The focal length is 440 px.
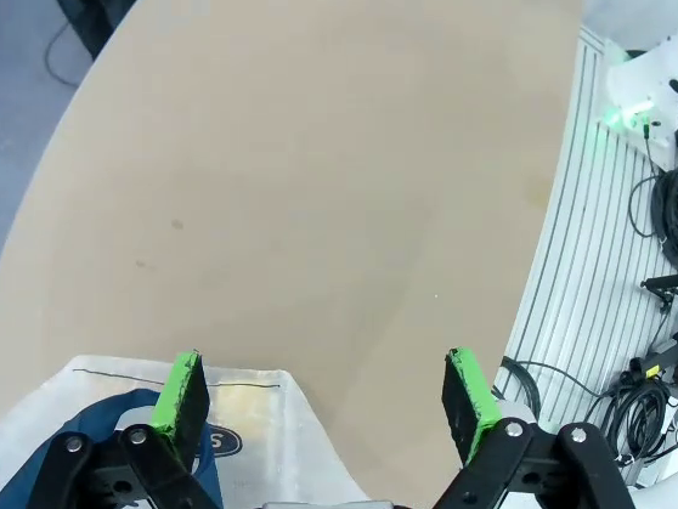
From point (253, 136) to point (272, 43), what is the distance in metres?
0.133

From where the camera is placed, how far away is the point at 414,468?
448mm

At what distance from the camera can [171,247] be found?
1.462ft

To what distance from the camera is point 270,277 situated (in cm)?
45.8

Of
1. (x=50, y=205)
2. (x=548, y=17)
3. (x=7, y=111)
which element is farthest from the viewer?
(x=7, y=111)

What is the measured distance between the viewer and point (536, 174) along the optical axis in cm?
53.4

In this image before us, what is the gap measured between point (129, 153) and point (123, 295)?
0.524 ft

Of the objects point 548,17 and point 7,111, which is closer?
point 548,17

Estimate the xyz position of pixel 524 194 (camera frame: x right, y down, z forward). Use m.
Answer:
(0.237, -0.078, 0.525)

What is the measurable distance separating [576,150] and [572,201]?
4.76 inches

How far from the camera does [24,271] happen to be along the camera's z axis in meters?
0.412

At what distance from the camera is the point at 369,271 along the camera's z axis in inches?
18.75

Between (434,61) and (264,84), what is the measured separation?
0.225m

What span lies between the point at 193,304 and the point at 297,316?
0.361ft

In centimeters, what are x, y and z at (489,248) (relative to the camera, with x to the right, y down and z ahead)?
(18.0, -0.8, 50.5)

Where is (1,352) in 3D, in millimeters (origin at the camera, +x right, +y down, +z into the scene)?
(-391, 109, 392)

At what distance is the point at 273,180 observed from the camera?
0.474 metres

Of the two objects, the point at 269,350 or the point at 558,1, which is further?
the point at 558,1

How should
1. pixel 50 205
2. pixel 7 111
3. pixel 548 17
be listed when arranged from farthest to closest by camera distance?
pixel 7 111 > pixel 548 17 > pixel 50 205

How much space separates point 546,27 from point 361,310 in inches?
21.31

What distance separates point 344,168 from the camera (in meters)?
0.489

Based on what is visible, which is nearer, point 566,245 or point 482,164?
point 482,164

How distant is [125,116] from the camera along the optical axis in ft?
1.499
